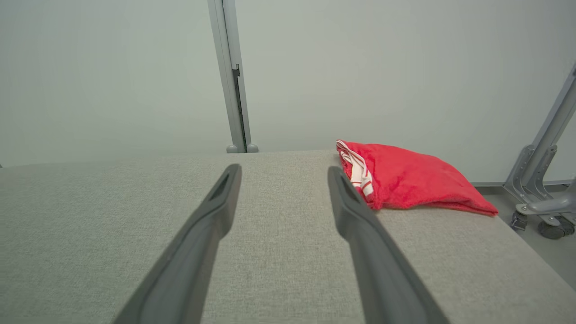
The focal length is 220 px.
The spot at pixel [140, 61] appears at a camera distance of 0.612 m.
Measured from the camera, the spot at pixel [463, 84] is 0.631 m away.
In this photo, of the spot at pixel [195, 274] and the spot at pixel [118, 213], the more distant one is the spot at pixel [118, 213].
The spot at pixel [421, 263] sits 0.230 m from the camera.
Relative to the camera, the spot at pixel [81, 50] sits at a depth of 0.596 m.
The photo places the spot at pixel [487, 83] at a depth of 0.627 m.
